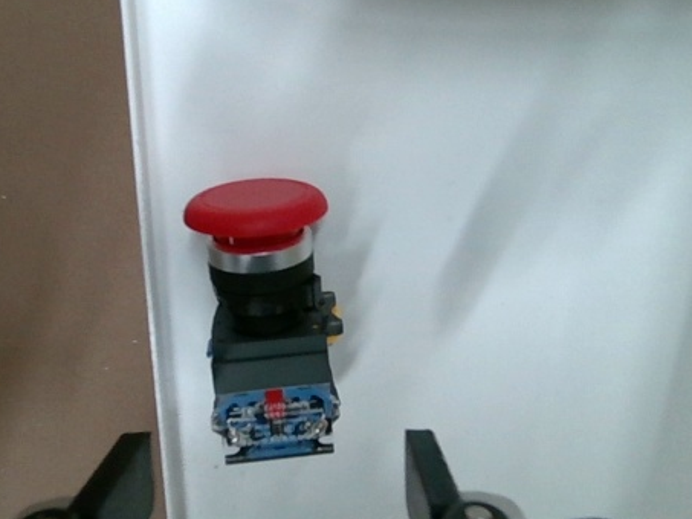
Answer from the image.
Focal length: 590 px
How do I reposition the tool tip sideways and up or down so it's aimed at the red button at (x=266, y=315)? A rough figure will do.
left: 9 mm; up: 19 mm

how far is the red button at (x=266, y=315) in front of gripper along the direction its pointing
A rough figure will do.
about 81 mm

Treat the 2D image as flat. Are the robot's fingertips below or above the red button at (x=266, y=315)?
below

